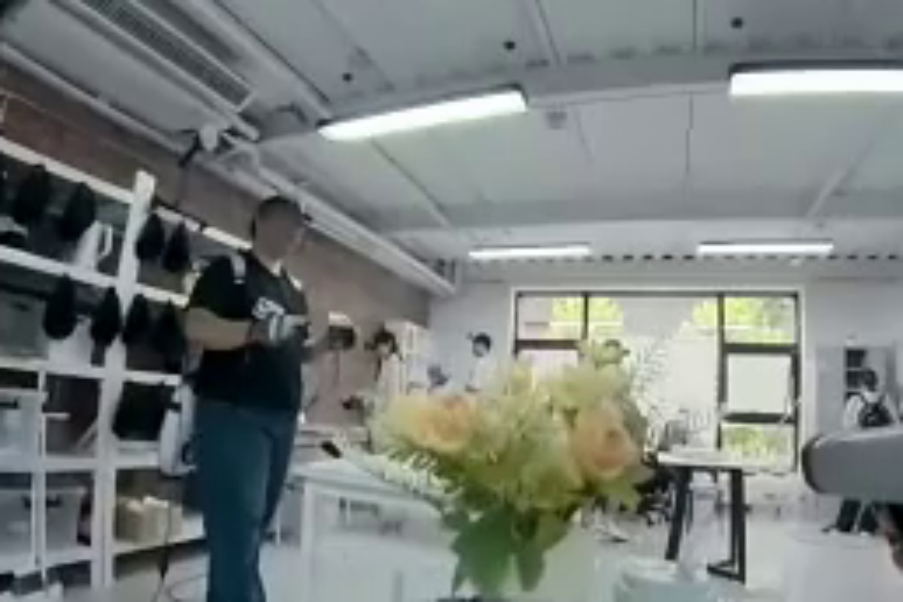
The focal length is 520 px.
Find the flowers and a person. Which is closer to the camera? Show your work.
Flowers: at (509, 453), depth ~ 28.6 cm
Person: at (239, 400), depth ~ 191.3 cm
Depths: 28.6 < 191.3
Closer to the camera: flowers
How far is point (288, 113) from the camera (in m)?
3.394
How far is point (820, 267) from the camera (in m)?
4.859
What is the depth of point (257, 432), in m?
1.931
